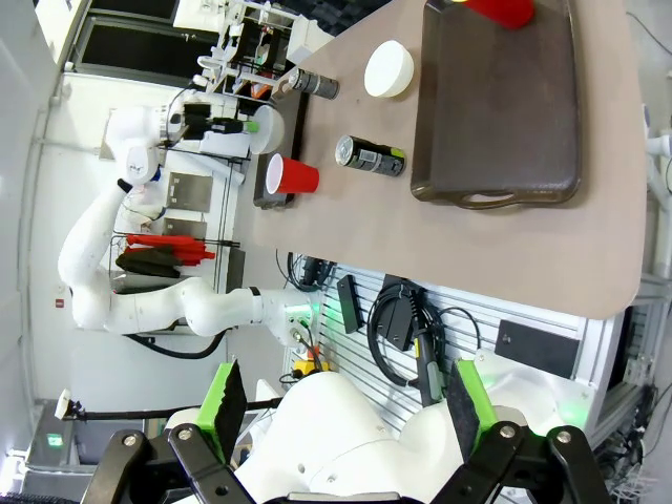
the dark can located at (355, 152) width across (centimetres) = 4.7
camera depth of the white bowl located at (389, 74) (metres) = 0.616
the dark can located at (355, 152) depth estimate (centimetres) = 58.7
